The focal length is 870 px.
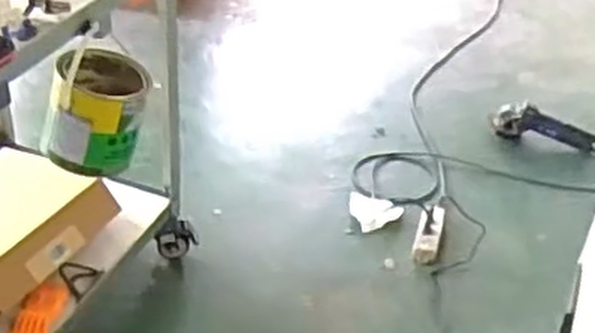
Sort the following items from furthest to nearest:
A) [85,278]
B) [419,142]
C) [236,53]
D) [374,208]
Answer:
[236,53], [419,142], [374,208], [85,278]

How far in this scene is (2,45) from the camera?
3.948ft

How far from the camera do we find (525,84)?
2.604m

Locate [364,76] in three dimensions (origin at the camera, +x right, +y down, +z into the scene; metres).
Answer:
(0.218, -0.295, 2.865)

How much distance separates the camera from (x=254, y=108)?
2683 mm

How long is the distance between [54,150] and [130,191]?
1.422 feet

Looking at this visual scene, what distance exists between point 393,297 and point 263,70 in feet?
3.908

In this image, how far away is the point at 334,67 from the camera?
9.559ft

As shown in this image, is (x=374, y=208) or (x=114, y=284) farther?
(x=374, y=208)

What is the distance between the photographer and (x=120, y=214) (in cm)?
180.2

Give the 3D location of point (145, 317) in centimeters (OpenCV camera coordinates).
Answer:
(-31.6, 31.4, 180.2)

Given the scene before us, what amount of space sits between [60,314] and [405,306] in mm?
724

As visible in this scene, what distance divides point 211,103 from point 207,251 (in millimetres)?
813

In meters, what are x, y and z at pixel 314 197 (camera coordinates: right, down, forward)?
(0.042, 0.078, 2.170)

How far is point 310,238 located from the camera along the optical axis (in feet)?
6.705

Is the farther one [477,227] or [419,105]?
[419,105]

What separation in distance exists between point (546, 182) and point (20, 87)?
1421 mm

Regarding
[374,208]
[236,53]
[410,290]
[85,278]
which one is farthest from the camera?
[236,53]

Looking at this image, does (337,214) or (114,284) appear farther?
(337,214)

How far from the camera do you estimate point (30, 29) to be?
1.281 m

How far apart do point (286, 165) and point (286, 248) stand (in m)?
0.390

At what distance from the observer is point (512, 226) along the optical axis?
207.1 centimetres

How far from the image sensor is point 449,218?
2047 mm
